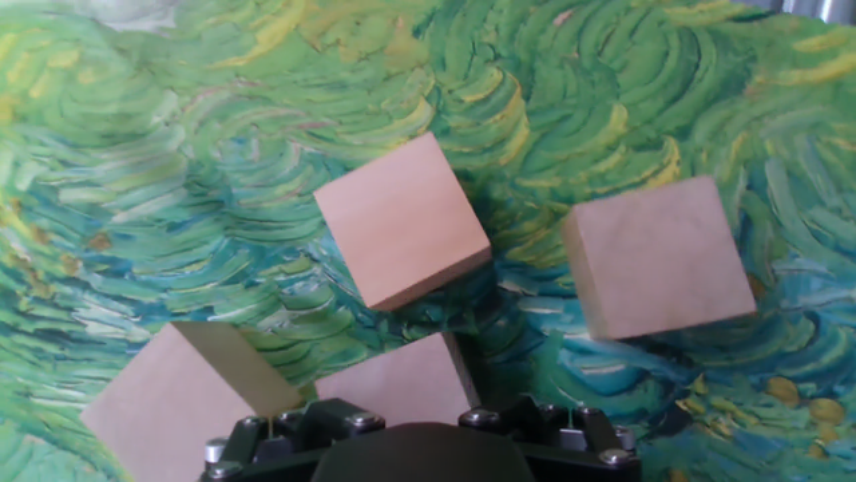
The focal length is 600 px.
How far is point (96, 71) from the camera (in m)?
0.352
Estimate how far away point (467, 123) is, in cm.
32.4
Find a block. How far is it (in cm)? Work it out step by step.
Pixel: (399, 216)
Opposite edges: (342, 256), (464, 194)
Size in the image = √((464 - 342)² + (256 - 194)²) = 137 px
Actual size ≈ 5.9 cm
Depth = focal length · actual size / size in the image = 600 · 5.9 / 137 = 25.8 cm
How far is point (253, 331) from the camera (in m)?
0.318
